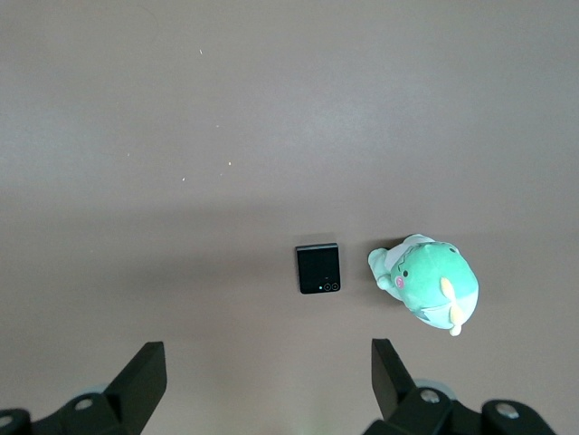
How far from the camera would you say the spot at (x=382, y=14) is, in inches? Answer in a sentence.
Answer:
It's roughly 21.1 inches from the lens.
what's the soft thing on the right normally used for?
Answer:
It's a plush toy, normally used for play, cuddling or decoration.
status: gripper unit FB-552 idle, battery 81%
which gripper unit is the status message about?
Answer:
The status message is about gripper unit FB-552.
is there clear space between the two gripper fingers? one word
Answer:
Yes
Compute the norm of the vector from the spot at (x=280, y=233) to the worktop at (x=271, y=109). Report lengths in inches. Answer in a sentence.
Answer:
My estimate is 8.0 inches.
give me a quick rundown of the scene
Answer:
A small black rectangular item with round lens-like circles in one corner, like a folded phone, lies on a plain grey-beige surface. To its right is a mint-green and white plush toy with a pink cheek and a pale yellow strip. Two black gripper fingers poke in from the bottom edge, and there are a few tiny specks on the surface.
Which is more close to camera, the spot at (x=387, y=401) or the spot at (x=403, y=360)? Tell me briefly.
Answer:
Should be the spot at (x=387, y=401).
